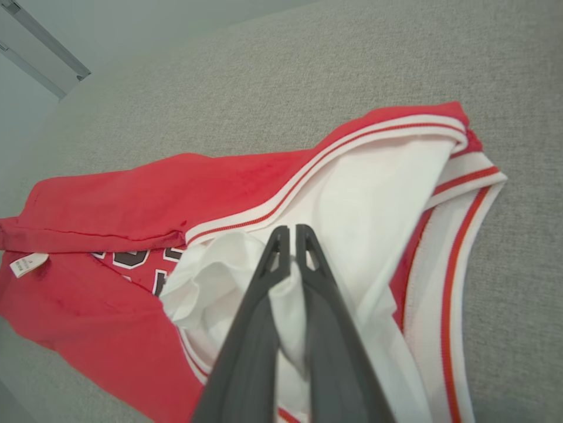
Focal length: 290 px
Of point (196, 201) and point (139, 159), nearest the camera position is point (196, 201).
Between point (531, 143) and point (363, 167), the one that lies farther from the camera is point (531, 143).
The camera sees point (374, 238) at a depth of 10.1 centimetres.
Of point (266, 146) and point (286, 203), the shallower in depth is point (286, 203).
